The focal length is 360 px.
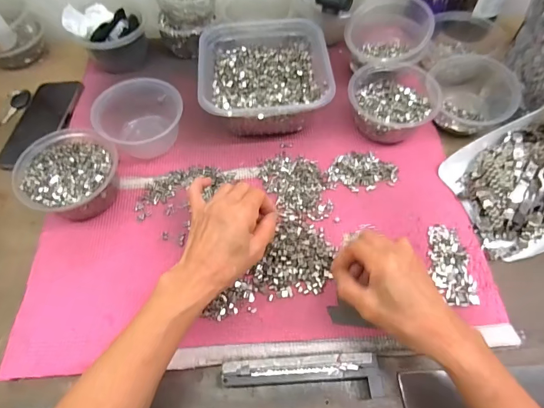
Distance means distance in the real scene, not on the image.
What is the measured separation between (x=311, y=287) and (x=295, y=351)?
0.069m

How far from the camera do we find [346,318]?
0.386 meters

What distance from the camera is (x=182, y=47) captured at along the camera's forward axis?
1.898ft

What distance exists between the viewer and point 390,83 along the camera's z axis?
51.4 centimetres

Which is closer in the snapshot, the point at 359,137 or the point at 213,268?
the point at 213,268

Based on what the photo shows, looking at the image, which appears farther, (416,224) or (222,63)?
(222,63)

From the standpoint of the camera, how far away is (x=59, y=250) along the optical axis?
0.430 metres

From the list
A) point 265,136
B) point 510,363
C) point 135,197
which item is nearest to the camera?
point 510,363

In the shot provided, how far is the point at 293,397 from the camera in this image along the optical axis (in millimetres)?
361

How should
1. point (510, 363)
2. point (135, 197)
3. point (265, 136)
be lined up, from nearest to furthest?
point (510, 363)
point (135, 197)
point (265, 136)

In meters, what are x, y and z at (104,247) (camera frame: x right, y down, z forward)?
(-0.200, 0.053, 0.434)

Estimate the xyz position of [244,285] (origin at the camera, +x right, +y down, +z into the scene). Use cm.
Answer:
(-3.0, 9.1, 40.6)

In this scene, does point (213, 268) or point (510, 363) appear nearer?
point (213, 268)

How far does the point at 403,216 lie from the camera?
0.446m

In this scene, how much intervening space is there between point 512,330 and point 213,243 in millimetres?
320

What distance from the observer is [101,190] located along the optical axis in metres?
0.416

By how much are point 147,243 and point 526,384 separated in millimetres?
435

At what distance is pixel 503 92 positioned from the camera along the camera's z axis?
0.509 meters

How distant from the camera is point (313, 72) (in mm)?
519

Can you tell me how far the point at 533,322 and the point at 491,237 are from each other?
10.0 centimetres

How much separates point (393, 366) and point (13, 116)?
0.628 metres

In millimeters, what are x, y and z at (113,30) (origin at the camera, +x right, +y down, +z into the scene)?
(-243, -265, 555)

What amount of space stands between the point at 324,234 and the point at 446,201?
0.533 feet
